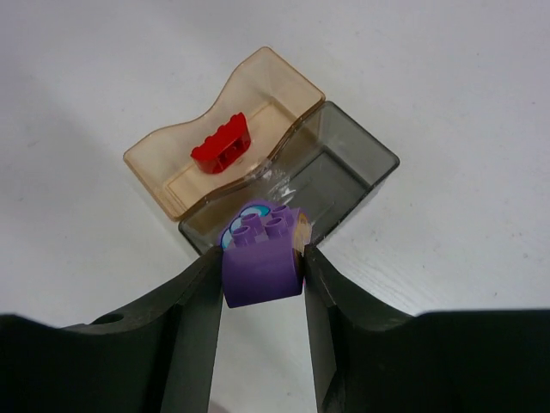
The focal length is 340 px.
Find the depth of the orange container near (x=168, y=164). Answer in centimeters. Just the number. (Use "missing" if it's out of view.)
32.7
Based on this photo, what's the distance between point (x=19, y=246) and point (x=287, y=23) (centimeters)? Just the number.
37.1
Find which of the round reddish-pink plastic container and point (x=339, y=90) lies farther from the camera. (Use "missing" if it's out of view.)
missing
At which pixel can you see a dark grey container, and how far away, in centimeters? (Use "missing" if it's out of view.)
(x=361, y=164), 30.4cm
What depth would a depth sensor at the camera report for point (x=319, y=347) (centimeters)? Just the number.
9.1
